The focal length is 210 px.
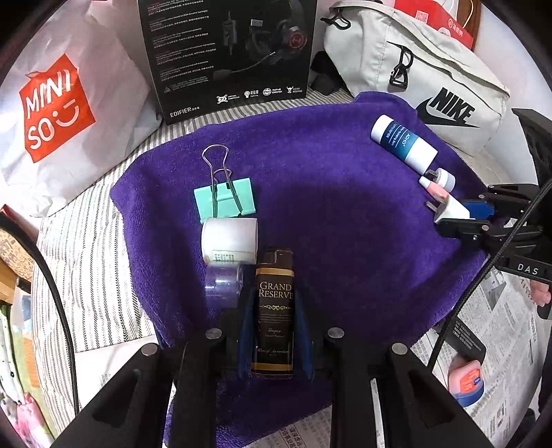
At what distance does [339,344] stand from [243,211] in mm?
111

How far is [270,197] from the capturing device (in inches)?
6.45

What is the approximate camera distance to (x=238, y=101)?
0.242 m

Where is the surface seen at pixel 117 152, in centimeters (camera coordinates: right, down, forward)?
(-17.8, -10.0, 17.9)

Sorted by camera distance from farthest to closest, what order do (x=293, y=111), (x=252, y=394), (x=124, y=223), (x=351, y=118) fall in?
(x=351, y=118)
(x=293, y=111)
(x=124, y=223)
(x=252, y=394)

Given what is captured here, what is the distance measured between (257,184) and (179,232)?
2.89 inches

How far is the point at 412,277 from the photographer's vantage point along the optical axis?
133 millimetres

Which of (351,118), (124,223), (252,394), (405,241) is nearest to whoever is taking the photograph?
(252,394)

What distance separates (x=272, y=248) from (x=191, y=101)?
0.226 meters

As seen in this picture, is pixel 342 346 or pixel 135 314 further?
pixel 135 314

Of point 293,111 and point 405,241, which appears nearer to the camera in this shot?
point 405,241

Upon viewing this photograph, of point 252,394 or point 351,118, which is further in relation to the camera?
point 351,118

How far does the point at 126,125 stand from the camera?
170 millimetres

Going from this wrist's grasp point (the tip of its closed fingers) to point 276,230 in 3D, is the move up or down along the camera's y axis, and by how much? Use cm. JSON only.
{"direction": "up", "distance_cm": 4.1}

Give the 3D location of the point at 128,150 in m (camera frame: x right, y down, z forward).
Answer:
(-0.174, -0.108, 0.195)

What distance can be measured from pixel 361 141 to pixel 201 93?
20.5cm

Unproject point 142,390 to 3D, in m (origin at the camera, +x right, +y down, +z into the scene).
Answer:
(-0.042, 0.048, 0.045)

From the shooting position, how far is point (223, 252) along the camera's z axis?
0.387 ft

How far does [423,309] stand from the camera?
12.0 cm

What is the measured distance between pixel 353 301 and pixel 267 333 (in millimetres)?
60

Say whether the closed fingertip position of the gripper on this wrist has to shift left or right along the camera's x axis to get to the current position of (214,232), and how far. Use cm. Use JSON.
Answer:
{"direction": "left", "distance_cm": 3.3}

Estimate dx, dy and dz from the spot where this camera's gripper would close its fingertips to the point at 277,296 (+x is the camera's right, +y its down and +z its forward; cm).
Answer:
(0.3, -0.3, -1.4)

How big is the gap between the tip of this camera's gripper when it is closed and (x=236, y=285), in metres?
0.030

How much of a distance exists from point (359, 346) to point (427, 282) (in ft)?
0.356

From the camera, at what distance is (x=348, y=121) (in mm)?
200

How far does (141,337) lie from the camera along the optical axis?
4.54 inches

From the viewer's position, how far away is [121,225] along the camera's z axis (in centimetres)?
15.8
